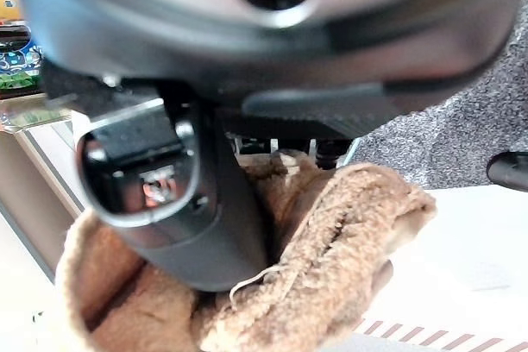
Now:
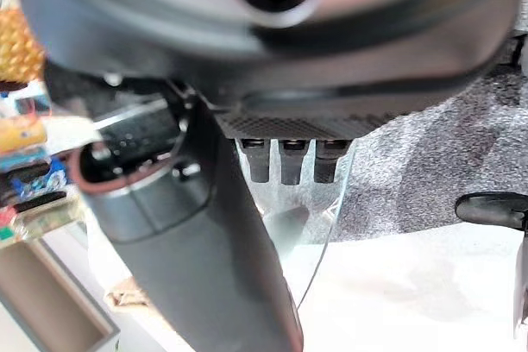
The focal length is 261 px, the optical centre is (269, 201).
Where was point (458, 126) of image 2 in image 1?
[520, 67]
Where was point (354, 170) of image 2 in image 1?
hidden
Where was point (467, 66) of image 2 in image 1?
on the gripper
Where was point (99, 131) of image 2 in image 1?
on the gripper
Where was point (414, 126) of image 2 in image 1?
hidden
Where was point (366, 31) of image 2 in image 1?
on the gripper
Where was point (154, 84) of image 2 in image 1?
on the gripper
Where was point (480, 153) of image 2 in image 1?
out of view
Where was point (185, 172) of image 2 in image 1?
moved
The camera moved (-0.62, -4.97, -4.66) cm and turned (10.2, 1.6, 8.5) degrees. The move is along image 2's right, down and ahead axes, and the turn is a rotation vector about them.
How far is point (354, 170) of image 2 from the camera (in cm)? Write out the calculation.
Same point in image 1: hidden, so can't triangulate
Depth ≈ 64.5 cm
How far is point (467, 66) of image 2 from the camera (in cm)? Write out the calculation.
Same point in image 1: it moves with the camera, so can't triangulate
Depth ≈ 4.8 cm
